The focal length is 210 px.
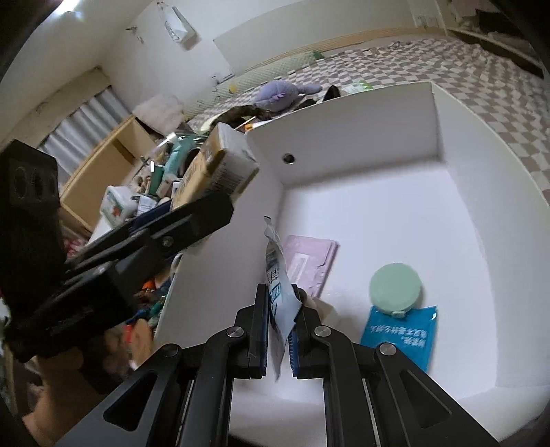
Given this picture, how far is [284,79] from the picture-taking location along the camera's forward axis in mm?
801

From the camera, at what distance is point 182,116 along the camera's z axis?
1.11m

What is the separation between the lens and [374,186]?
251mm

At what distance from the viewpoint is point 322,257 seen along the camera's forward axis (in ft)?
0.74

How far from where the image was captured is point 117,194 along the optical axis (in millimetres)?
402

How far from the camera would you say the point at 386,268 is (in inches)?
6.88

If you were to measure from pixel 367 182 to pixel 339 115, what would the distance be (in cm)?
9.6

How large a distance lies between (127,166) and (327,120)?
143.8 centimetres

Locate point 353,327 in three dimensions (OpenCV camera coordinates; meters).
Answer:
(0.069, 0.083, 0.172)

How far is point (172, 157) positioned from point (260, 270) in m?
0.30

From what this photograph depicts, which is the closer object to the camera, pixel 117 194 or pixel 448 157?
pixel 448 157

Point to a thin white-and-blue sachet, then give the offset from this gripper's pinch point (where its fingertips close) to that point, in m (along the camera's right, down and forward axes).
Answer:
(278, 285), offset (0.000, -0.012, -0.026)

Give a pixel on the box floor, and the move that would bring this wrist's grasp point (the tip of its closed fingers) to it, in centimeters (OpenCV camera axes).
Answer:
(378, 206), offset (12.0, -7.2, 10.2)

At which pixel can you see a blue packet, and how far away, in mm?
[402, 337], 136 mm

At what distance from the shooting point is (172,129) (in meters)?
1.07

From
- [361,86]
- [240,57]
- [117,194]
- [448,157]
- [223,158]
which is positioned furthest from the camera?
[240,57]

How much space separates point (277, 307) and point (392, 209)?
0.640ft

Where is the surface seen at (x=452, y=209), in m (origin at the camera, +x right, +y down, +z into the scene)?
(0.198, -0.030, 0.177)

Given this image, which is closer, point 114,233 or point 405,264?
point 114,233

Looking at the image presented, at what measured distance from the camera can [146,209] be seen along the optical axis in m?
0.40
